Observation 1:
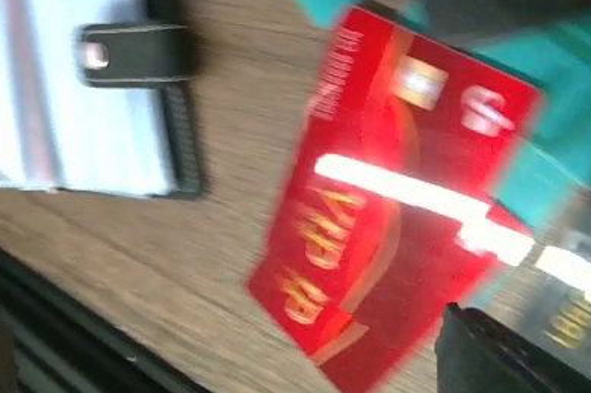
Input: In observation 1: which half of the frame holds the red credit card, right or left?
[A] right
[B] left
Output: A
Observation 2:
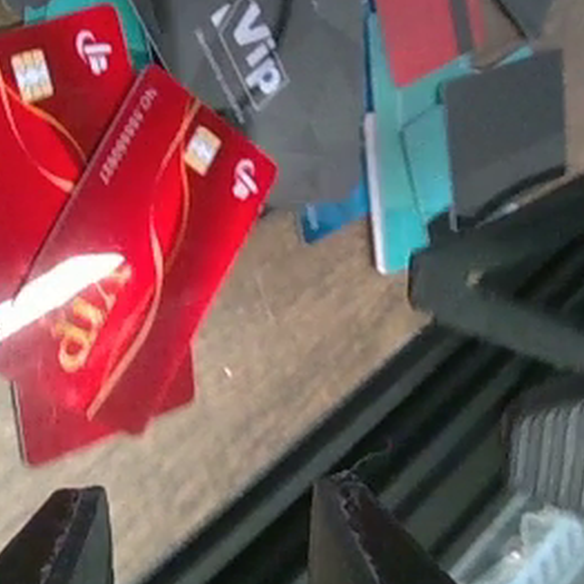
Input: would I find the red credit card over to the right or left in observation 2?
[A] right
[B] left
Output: B
